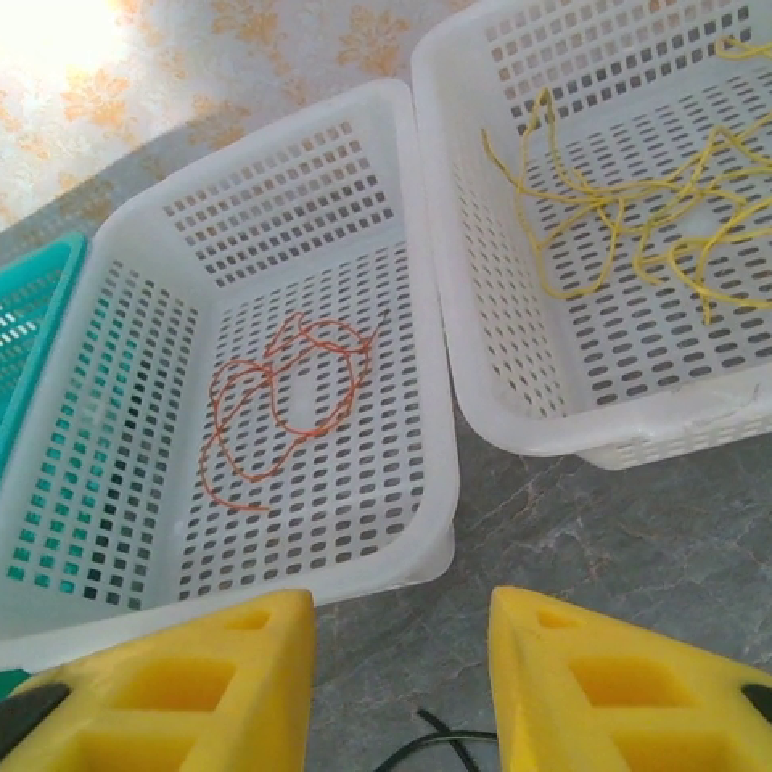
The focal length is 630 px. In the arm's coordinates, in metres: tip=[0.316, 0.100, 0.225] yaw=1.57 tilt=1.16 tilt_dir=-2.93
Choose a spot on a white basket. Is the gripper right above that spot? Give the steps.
White basket: pixel (613, 377)
Where the gripper would land: (642, 768)
Offset right in the image ≈ 0.027 m (as if seen from straight overhead; perspective puts the point's pixel left of the landing spot)
Offset up in the image ≈ 0.177 m
Image right, in the arm's axes = (cos(yaw), sin(yaw)) = (cos(1.57), sin(1.57)) = (0.001, 1.000)
Image up, in the arm's axes = (-sin(yaw), cos(yaw)) = (-1.000, 0.001)
Move = offset right · image right + offset up · image up = 0.027 · (0.001, 1.000) + 0.177 · (-1.000, 0.001) = (-0.177, 0.027) m
Goal = tip + move = (0.316, 0.100) + (-0.177, 0.027) = (0.139, 0.127) m
Length of the move = √((-0.177)² + 0.027²) = 0.179 m
Lined up (within 0.02 m)? 0.179 ≥ 0.02, so no
